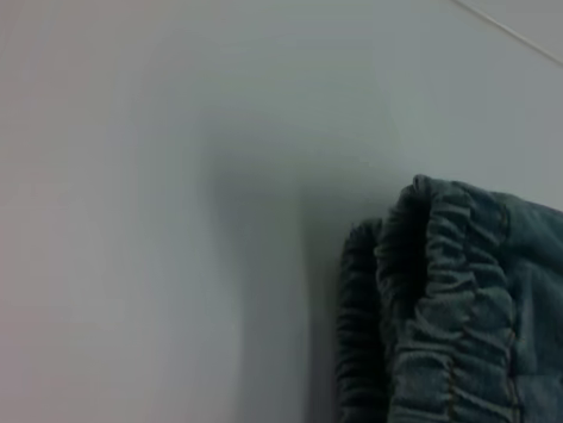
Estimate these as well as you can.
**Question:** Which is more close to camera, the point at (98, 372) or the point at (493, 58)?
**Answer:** the point at (98, 372)

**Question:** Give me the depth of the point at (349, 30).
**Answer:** 32.7 cm

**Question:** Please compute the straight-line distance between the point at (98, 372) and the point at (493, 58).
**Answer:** 28.0 cm

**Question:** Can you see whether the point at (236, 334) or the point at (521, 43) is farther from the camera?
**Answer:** the point at (521, 43)

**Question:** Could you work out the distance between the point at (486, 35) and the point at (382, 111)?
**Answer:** 12.2 cm

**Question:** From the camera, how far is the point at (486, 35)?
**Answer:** 40.0 cm

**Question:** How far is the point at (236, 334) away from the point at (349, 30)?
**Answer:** 16.3 cm

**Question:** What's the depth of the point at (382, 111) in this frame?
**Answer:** 31.4 cm

